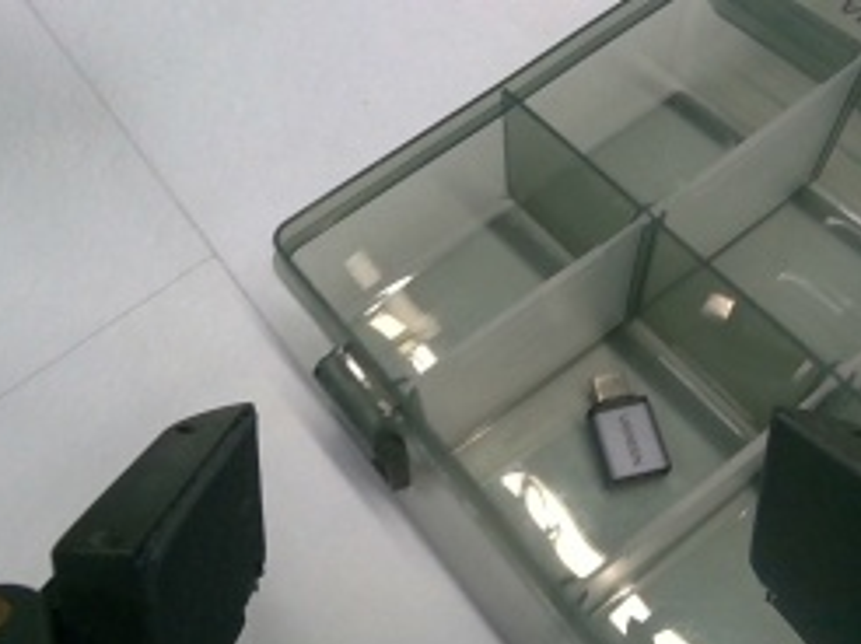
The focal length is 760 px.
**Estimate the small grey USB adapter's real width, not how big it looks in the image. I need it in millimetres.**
15 millimetres

